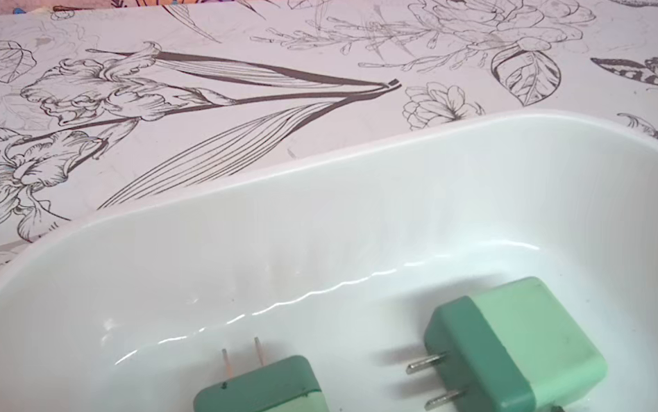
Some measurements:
Along the camera's viewing axis, the point at [280, 262] is 0.193 m out.
Of the point at [640, 201] and the point at [595, 16], the camera is closer to the point at [640, 201].
The camera is separated from the point at [477, 298] by 0.179 m.
The direct distance between the point at [426, 94] and the point at [640, 201] works out to 0.153 m.
For the point at [584, 168] versus the point at [426, 94], the deeper object is the point at [426, 94].
A string stretched from the point at [595, 16] to the point at [280, 262] would measure 0.350 m.
From the look of it, the point at [60, 315] is 0.152 m from the camera.
